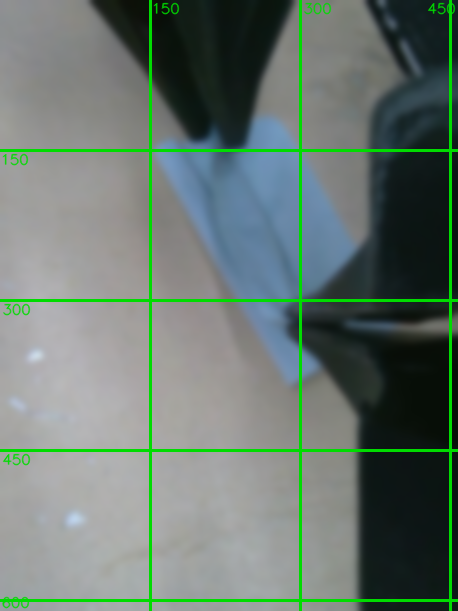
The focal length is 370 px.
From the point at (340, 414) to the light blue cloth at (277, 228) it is 4 inches.
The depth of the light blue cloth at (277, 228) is 7 inches.
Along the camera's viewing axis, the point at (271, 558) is 6 inches out.
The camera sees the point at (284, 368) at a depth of 7 inches.
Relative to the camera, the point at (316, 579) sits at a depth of 6 inches.
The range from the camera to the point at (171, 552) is 6 inches.
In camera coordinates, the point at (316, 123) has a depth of 8 inches.
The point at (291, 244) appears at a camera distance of 7 inches.
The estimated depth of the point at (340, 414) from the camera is 6 inches.
